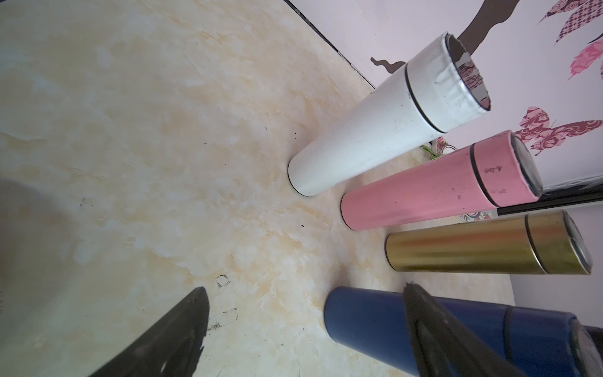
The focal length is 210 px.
Order the marbled beige table at pixel (x=147, y=130) and pixel (x=409, y=25) by distance to the camera: which is closest? -> The marbled beige table at pixel (x=147, y=130).
Tell me the distance from the camera to pixel (x=290, y=280). -> 26.5cm.
What distance is pixel (x=226, y=22) from the camera at? -> 32.6cm.
From where the camera is, is pixel (x=413, y=197) the more distant one compared to pixel (x=524, y=98)? Reply YES or NO. -> NO.
